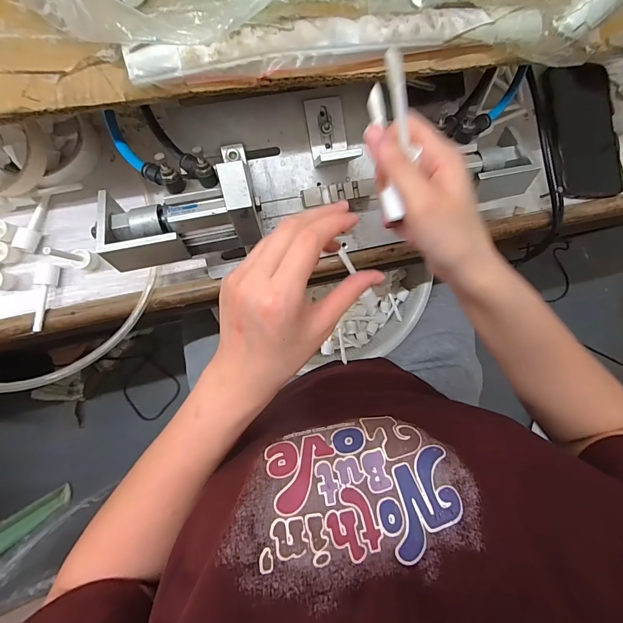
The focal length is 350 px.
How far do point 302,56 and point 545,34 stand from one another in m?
0.188

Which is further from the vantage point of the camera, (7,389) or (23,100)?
(7,389)

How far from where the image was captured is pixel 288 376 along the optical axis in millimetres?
239

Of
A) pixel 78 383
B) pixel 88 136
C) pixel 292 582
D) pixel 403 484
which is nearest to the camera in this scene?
pixel 292 582

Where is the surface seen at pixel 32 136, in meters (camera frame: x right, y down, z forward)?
(-0.251, -0.161, 0.328)

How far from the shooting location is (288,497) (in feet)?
0.711

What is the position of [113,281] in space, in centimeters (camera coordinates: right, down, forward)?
(-20.0, -3.4, 37.9)

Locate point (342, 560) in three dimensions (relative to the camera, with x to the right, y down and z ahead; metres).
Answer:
(0.018, 0.125, 0.195)

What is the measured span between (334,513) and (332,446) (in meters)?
0.039

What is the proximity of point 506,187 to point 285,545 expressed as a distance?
33.6 centimetres

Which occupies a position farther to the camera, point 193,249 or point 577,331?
point 577,331

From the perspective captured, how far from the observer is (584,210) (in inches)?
14.99

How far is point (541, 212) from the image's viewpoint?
1.235 ft

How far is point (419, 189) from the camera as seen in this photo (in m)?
0.202

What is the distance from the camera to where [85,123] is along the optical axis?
1.154ft

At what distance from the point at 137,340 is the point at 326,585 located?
0.979m

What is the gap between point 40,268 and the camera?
1.178 feet

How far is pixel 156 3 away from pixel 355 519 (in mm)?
364

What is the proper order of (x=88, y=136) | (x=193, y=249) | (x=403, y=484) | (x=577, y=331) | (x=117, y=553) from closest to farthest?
1. (x=403, y=484)
2. (x=117, y=553)
3. (x=193, y=249)
4. (x=88, y=136)
5. (x=577, y=331)

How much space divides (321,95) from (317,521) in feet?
1.096

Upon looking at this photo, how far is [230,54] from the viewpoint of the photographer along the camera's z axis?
0.227 meters

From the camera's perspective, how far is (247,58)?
0.738ft

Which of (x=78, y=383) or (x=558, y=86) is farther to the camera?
(x=78, y=383)
